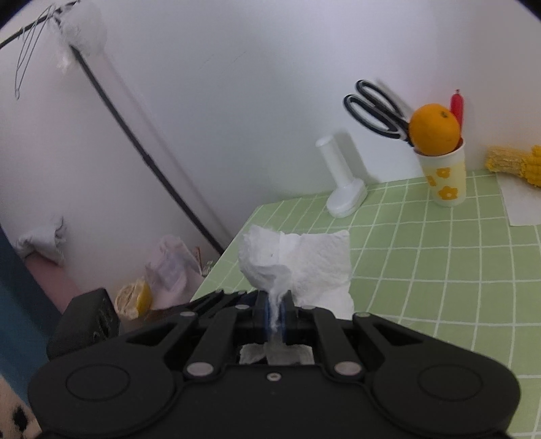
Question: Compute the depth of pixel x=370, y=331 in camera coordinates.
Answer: It's 7.3 centimetres away.

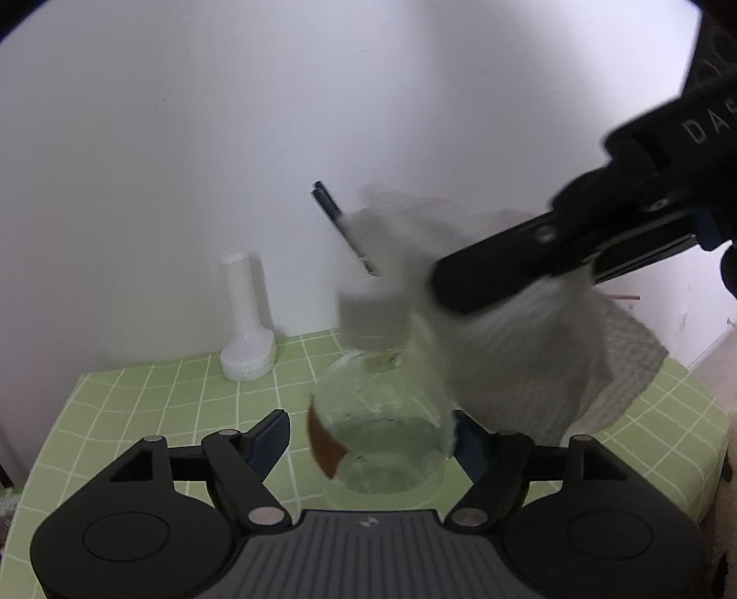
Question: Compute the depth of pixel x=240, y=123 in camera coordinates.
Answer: It's 30.9 centimetres away.

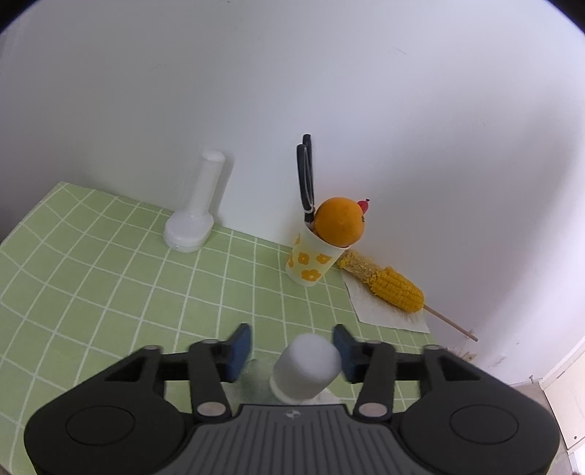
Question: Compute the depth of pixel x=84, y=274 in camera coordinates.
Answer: It's 22.6 centimetres away.

